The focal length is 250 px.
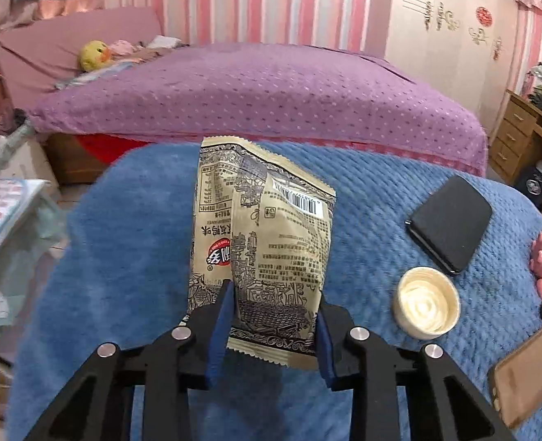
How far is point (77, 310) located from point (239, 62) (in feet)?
3.809

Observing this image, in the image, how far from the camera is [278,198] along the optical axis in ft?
0.341

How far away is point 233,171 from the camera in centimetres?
11.3

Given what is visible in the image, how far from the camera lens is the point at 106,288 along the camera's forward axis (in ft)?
0.527

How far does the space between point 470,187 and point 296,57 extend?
3.795 ft

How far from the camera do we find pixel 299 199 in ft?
0.360

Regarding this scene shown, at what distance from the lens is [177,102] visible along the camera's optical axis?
74.9 cm

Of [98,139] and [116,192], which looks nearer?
[116,192]

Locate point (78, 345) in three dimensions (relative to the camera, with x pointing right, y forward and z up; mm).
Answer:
(-141, 128, -91)

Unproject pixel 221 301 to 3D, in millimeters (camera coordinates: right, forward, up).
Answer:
(-18, 90, -30)

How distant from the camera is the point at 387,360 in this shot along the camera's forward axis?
6.0 centimetres

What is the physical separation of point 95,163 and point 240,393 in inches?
46.29

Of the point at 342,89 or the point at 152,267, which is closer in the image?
the point at 152,267

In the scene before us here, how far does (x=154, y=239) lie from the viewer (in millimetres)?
202

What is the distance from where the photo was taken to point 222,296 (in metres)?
0.093

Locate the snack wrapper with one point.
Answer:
(261,242)

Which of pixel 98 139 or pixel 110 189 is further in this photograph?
pixel 98 139

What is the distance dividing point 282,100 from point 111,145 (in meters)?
0.704
